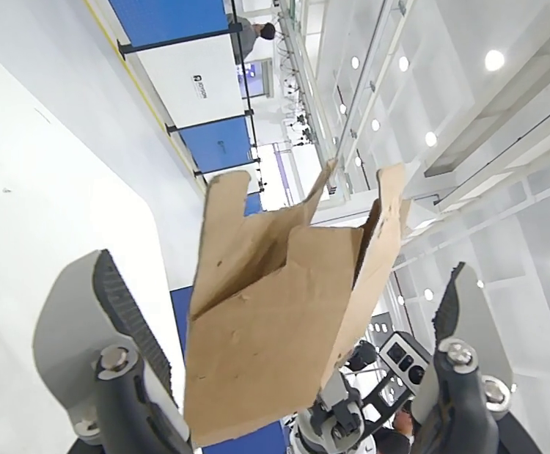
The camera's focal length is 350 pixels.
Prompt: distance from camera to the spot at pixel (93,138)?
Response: Roughly 2351 millimetres from the viewpoint.

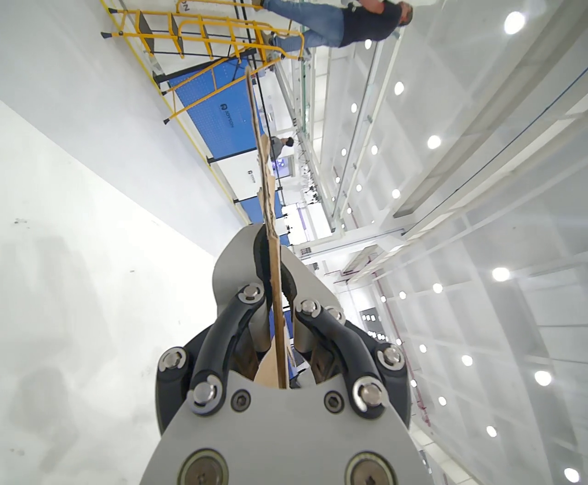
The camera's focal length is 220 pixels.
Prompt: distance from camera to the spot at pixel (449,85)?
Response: Roughly 2921 millimetres from the viewpoint.

